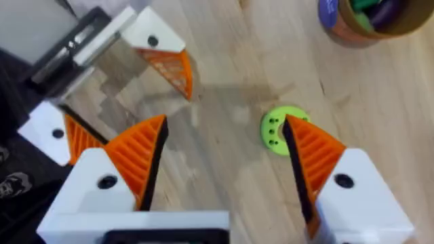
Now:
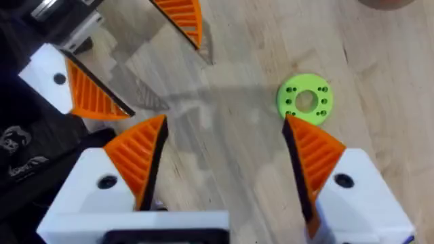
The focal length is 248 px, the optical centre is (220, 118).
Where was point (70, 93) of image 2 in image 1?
[68, 145]
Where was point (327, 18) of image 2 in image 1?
[305, 55]
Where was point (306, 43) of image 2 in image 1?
[287, 77]
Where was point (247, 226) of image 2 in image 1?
out of view
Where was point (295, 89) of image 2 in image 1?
[277, 120]
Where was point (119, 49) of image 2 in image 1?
[108, 83]
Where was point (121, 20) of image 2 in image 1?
[111, 56]
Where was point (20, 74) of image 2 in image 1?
[19, 131]
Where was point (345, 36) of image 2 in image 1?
[321, 70]
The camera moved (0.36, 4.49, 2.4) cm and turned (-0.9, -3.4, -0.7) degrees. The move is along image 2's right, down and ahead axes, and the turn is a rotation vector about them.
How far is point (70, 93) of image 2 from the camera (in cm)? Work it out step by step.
Same point in image 1: (68, 145)
Lens distortion: small
Corrected for the turn = (68, 145) rotated by (0.9, 3.4, 0.7) degrees = (87, 139)
Disparity in y = 139 - 93 = 46 px
Pixels from centre = 139 - 118 = 21 px
Depth = (focal length · move down - pixels from centre · move ahead) / disparity = (248 · 4.49 - 21 · 2.4) / 46 = (1113.52 - 50.4) / 46 = 1063.12 / 46 = 23.1 cm
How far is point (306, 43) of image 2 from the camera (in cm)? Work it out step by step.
Same point in image 1: (287, 77)
Lens distortion: small
Corrected for the turn = (287, 77) rotated by (0.9, 3.4, 0.7) degrees = (304, 73)
Disparity in y = 73 - 43 = 30 px
Pixels from centre = 73 - 118 = -45 px
Depth = (focal length · move down - pixels from centre · move ahead) / disparity = (248 · 4.49 - (-45) · 2.4) / 30 = (1113.52 - (-108)) / 30 = 1221.52 / 30 = 40.7 cm
